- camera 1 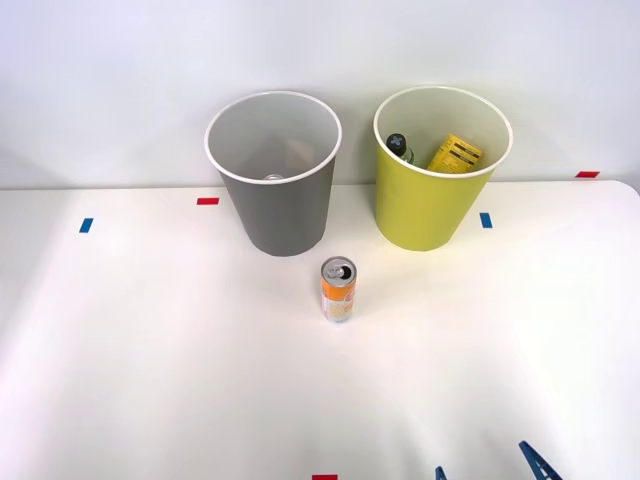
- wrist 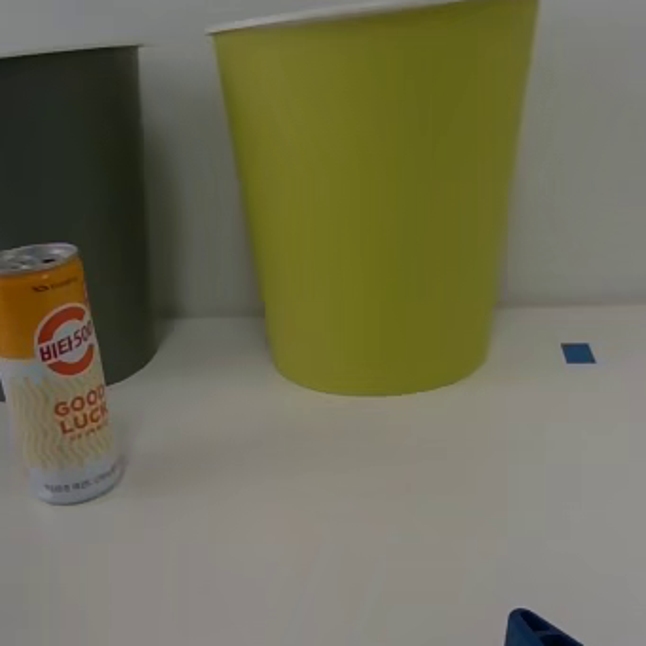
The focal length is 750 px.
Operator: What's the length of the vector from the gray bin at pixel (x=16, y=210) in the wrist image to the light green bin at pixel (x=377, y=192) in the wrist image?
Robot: Straight line: 232 mm.
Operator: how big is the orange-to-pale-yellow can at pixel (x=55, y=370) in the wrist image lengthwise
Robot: It comes to about 140 mm.
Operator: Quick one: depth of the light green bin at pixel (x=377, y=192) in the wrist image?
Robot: 433 mm from the camera.
